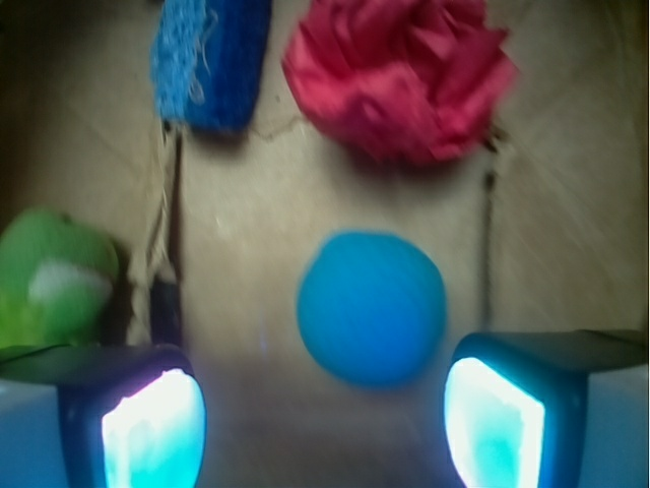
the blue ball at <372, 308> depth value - 8.0 centimetres
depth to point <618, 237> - 9.8 centimetres
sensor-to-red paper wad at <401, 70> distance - 7.0 centimetres
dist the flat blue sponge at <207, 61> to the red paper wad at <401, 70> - 5.3 centimetres
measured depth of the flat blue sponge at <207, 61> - 8.9 centimetres
